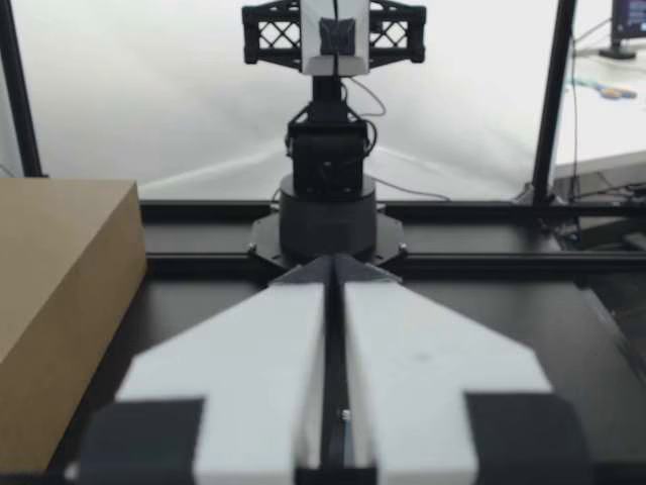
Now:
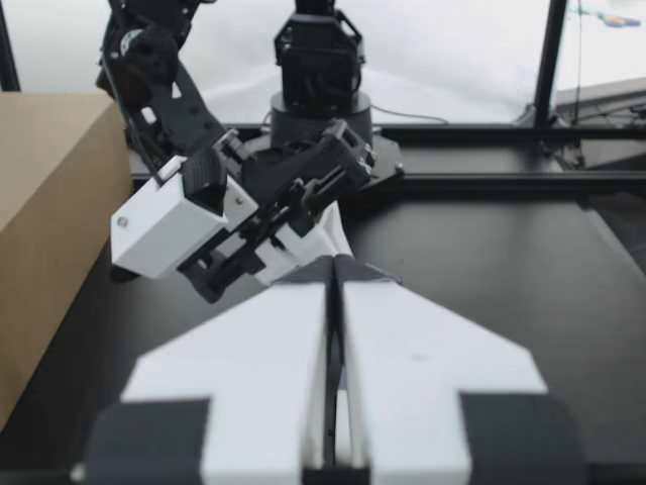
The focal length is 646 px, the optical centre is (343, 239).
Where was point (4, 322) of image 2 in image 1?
[25, 412]
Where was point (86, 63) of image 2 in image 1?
[104, 143]
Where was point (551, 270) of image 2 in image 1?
[550, 353]
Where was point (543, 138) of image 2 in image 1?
[542, 216]
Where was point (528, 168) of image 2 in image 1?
[527, 247]
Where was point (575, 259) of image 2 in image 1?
[573, 341]
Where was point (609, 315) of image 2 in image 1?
[606, 401]
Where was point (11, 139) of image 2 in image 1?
[35, 229]
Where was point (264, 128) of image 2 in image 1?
[273, 205]
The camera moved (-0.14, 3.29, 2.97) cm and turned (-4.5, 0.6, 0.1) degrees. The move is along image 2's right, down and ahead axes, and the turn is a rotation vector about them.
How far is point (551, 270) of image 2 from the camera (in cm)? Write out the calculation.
In image 1: (550, 353)
Lens distortion: small
With the camera's turn undone = (550, 353) rotated by (4.5, -0.6, -0.1) degrees = (541, 301)
Parallax in y = 301 - 270 = 31 px
Pixels from centre = 301 - 239 = 62 px
Depth = (focal length · move down - pixels from centre · move ahead) / parallax = (646 · 3.29 - 62 · 2.97) / 31 = (2125.34 - 184.14) / 31 = 1941.2 / 31 = 62.6 cm
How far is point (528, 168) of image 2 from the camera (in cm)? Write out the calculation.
In image 1: (527, 247)
Lens distortion: small
With the camera's turn undone = (527, 247) rotated by (4.5, -0.6, -0.1) degrees = (520, 196)
Parallax in y = 196 - 168 = 28 px
Pixels from centre = 196 - 239 = -43 px
Depth = (focal length · move down - pixels from centre · move ahead) / parallax = (646 · 3.29 - (-43) · 2.97) / 28 = (2125.34 - (-127.71)) / 28 = 2253.05 / 28 = 80.5 cm
